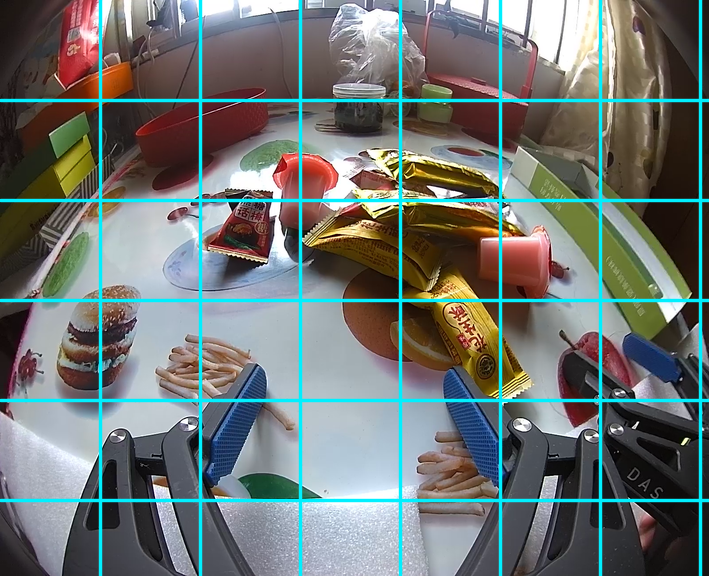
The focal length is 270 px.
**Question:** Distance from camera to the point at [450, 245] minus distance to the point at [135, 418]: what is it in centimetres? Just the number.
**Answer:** 6.5

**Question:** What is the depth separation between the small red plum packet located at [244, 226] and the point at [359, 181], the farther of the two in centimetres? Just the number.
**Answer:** 4.6

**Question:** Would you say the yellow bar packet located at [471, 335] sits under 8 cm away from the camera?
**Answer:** No.

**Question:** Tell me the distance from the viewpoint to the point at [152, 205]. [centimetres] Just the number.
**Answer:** 21.1

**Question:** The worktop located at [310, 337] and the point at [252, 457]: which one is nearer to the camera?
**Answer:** point at [252, 457]

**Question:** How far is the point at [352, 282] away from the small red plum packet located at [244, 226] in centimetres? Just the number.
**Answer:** 8.0

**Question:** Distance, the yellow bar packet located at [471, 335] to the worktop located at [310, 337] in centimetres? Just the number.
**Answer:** 7.7

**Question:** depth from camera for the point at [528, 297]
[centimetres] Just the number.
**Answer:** 14.5

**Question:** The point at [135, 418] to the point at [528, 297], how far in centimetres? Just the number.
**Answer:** 23.9

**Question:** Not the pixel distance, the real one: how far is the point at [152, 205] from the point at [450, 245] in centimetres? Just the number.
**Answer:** 27.9

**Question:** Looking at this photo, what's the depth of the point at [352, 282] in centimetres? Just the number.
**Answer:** 15.4

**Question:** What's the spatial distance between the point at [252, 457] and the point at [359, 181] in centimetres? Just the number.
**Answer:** 20.5

